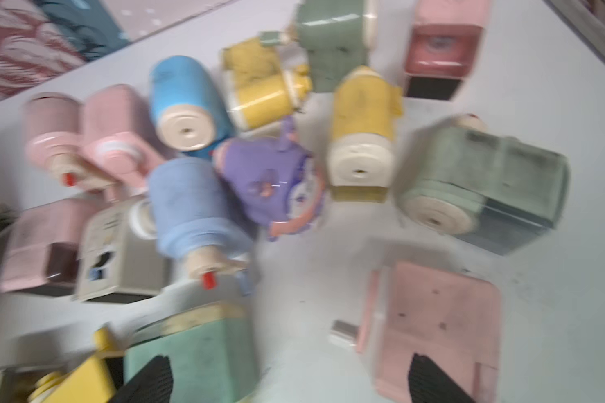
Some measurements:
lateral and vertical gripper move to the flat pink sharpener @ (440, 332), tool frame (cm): right 8.6, down 4.1
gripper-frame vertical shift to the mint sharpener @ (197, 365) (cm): down 7.9
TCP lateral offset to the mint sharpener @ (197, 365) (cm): left 6.3
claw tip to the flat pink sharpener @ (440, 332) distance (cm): 10.9
